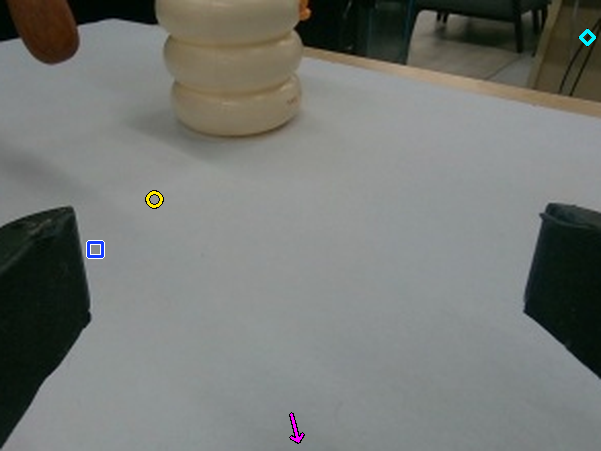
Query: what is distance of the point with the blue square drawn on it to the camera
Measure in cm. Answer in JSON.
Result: {"estimate_cm": 22.4}
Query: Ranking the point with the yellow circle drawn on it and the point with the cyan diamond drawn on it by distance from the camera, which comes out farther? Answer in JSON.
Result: {"estimate": "point with the cyan diamond drawn on it"}
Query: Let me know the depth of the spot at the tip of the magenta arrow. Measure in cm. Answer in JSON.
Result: {"estimate_cm": 14.5}
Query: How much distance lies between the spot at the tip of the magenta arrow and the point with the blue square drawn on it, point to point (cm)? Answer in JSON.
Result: {"estimate_cm": 14.4}
